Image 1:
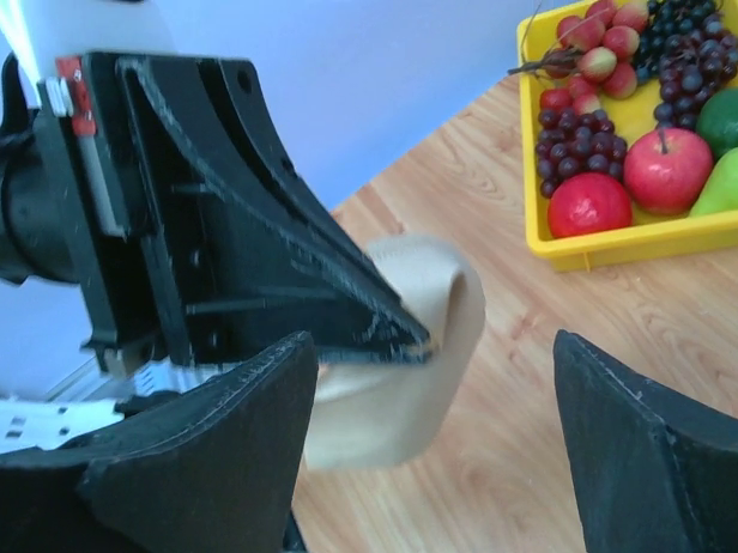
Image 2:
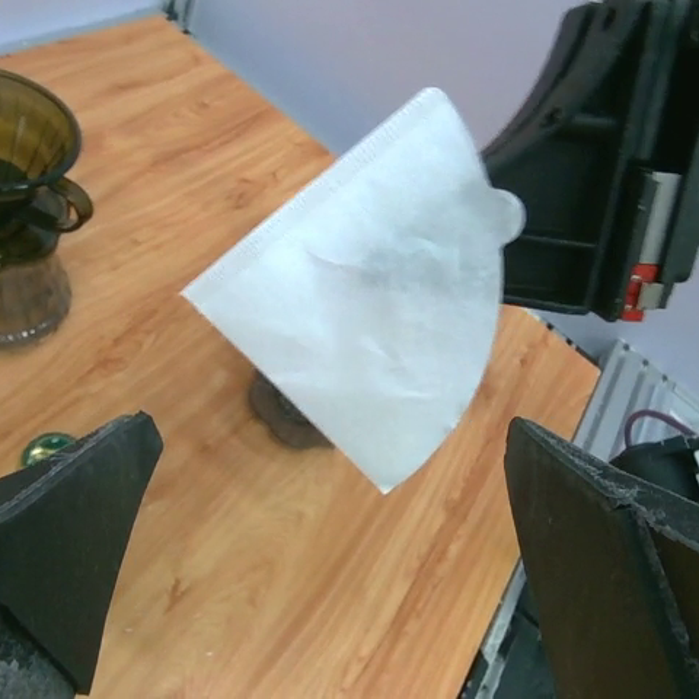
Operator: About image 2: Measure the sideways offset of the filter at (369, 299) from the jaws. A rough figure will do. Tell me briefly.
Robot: Something like 15 millimeters to the right.
